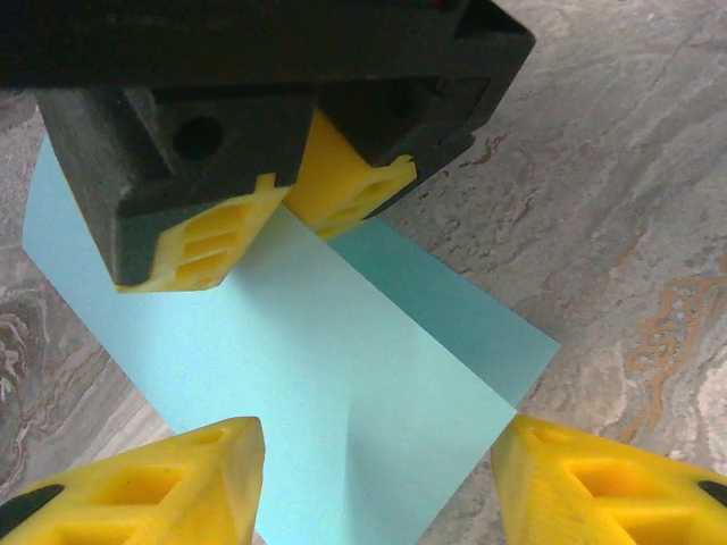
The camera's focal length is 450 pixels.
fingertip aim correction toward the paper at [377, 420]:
right: 0 millimetres, up: 4 millimetres
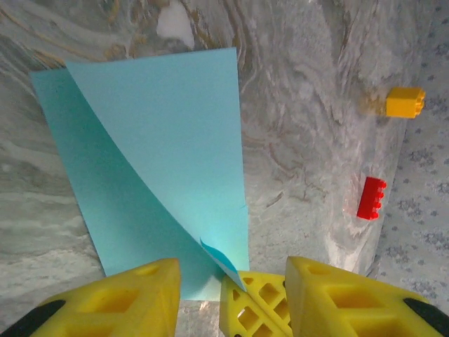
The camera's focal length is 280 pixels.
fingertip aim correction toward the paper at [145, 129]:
left: 39 millimetres, up: 34 millimetres
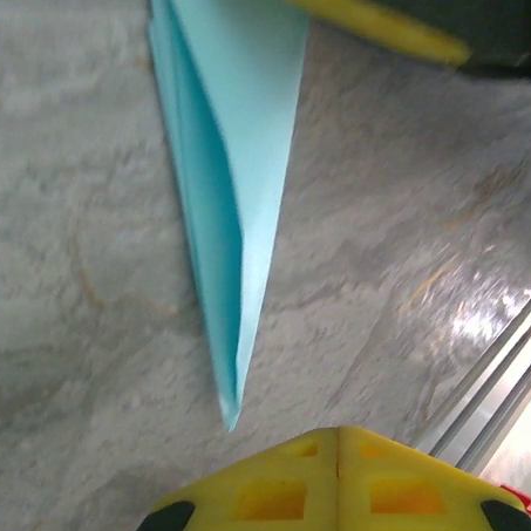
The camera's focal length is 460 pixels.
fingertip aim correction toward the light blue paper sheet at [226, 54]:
left: 25 millimetres, up: 73 millimetres
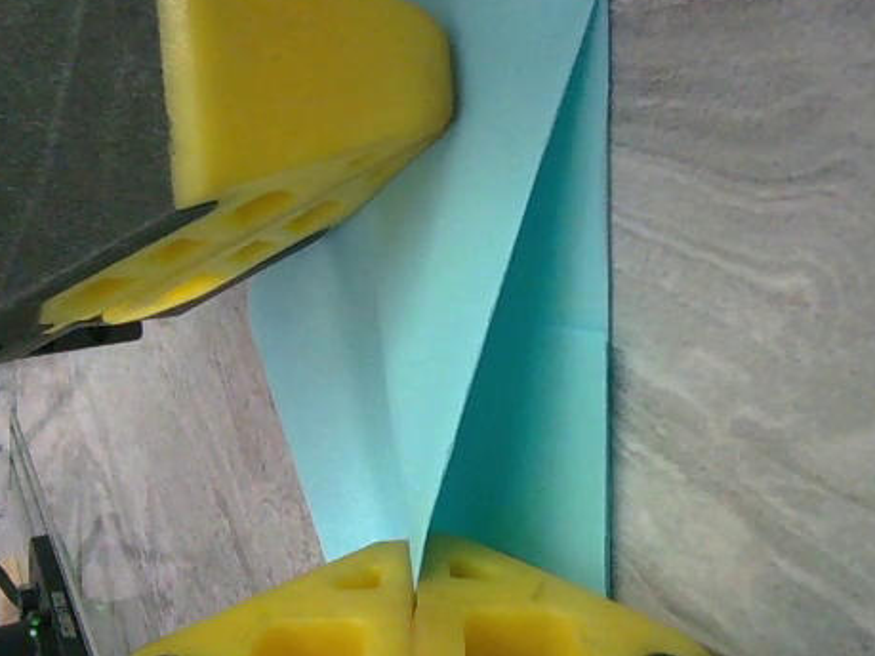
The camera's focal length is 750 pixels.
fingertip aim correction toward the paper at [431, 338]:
right: 2 millimetres, up: 23 millimetres
